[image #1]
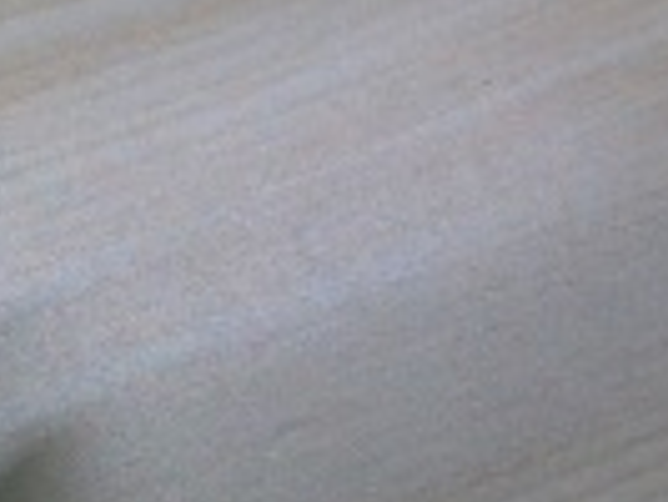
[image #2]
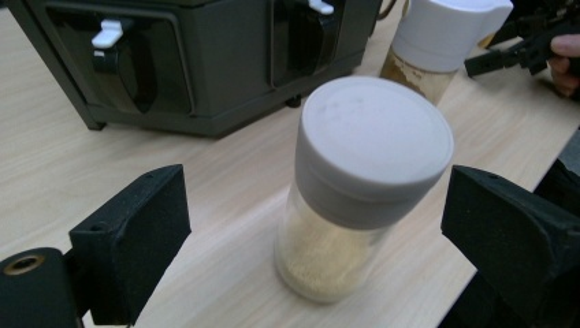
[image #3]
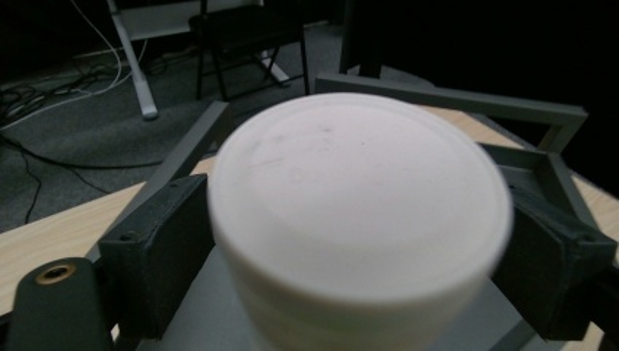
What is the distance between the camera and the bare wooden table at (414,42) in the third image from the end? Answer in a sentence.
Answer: It's roughly 15 centimetres from the lens.
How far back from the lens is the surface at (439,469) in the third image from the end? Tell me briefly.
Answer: Approximately 12 centimetres.
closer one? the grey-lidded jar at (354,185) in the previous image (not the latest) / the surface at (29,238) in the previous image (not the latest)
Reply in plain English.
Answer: Looks like the grey-lidded jar at (354,185) in the previous image (not the latest).
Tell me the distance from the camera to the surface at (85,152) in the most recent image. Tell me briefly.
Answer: 170 centimetres from the camera.
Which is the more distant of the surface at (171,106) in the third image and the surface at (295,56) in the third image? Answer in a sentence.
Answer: It's the surface at (295,56) in the third image.
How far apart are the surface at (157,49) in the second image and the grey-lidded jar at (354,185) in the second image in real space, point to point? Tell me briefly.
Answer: About 17 centimetres, straight-line.
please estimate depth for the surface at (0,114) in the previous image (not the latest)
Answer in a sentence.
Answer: The depth is 28 centimetres.
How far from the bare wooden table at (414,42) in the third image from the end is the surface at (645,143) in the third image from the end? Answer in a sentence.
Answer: The distance is about 3 centimetres.
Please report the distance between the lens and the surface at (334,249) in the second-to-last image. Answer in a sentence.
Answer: It's roughly 15 centimetres from the lens.
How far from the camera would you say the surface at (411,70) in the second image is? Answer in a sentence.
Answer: Its depth is about 30 centimetres.
